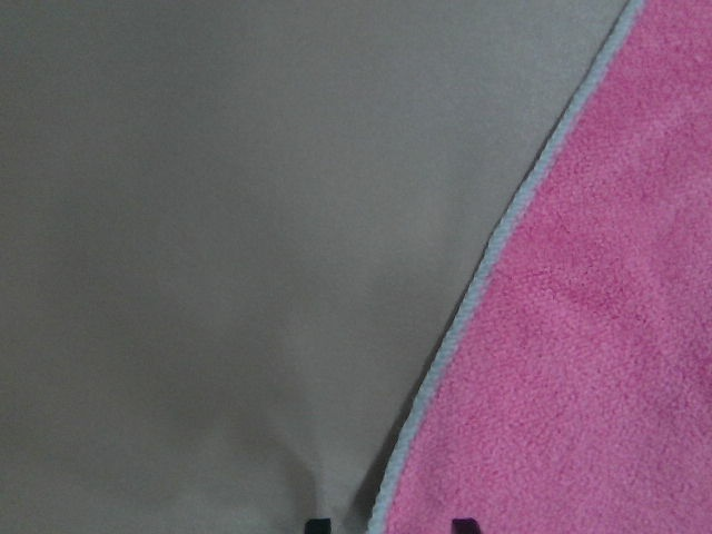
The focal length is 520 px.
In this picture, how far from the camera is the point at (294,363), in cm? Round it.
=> 16 cm.
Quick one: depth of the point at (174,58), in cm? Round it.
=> 15 cm.
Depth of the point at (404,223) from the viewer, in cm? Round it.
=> 17 cm.
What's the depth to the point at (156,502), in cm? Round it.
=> 16 cm.
